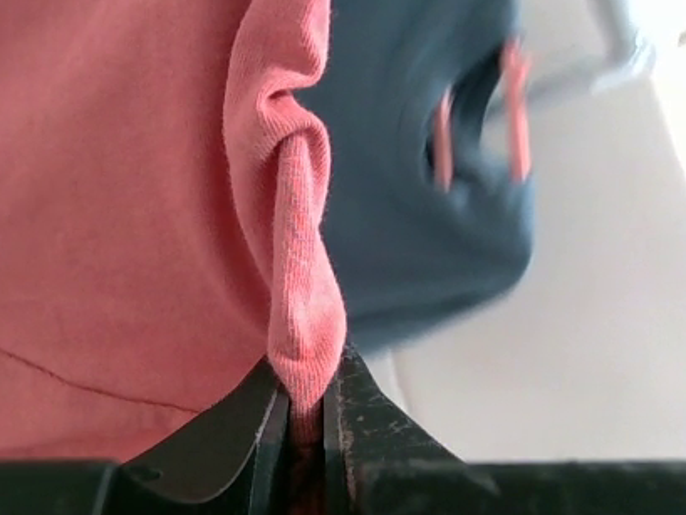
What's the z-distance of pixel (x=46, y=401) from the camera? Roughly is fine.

17 cm.

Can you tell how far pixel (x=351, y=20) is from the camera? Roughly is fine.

55 cm.

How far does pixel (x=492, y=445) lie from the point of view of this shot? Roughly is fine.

76 cm.

